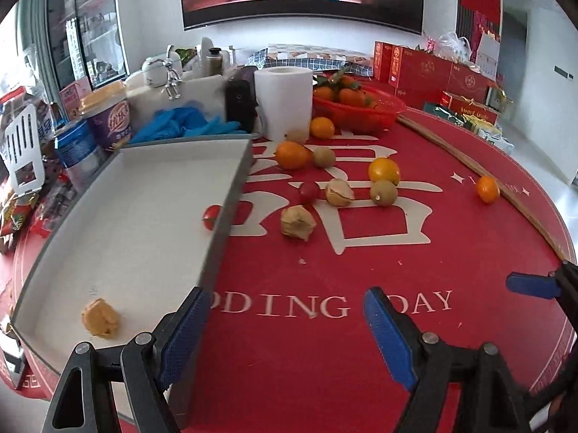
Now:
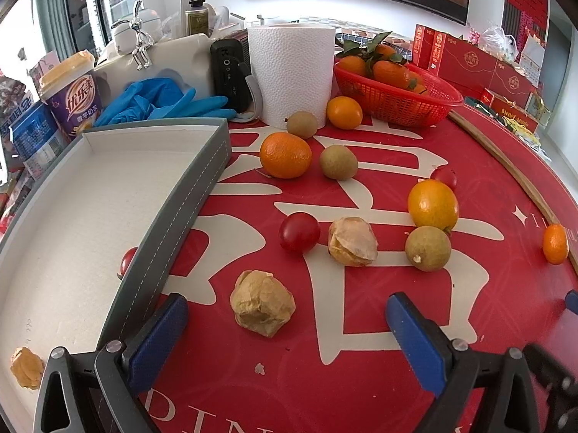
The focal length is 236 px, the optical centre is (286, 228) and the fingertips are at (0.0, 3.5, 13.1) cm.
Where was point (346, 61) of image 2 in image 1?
[319, 91]
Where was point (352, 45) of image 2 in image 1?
[323, 79]
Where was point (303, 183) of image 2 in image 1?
[303, 171]
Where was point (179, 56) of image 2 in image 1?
[203, 91]
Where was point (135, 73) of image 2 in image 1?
[165, 102]
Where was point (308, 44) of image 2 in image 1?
[297, 84]
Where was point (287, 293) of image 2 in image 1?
[311, 216]
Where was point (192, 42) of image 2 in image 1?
[213, 81]
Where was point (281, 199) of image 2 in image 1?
[292, 180]
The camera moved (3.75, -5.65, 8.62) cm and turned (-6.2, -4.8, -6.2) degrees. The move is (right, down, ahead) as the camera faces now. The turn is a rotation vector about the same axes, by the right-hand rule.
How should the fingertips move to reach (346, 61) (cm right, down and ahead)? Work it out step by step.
Same point in image 1: (319, 91)
Lens distortion: too large to triangulate
Depth ≈ 20.1 cm
Right of the camera ≈ 6.5 cm
Down from the camera ≈ -18.0 cm
Offset = (right, down, depth) − fingertips = (6.5, -18.0, 20.1) − (0.0, 3.5, 13.1) = (6.5, -21.5, 7.0) cm
Between the fingers? no
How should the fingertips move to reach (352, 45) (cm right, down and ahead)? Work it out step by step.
Same point in image 1: (323, 79)
Lens distortion: too large to triangulate
Depth ≈ 19.2 cm
Right of the camera ≈ 7.3 cm
Down from the camera ≈ -19.9 cm
Offset = (right, down, depth) − fingertips = (7.3, -19.9, 19.2) − (0.0, 3.5, 13.1) = (7.3, -23.4, 6.1) cm
Between the fingers? no
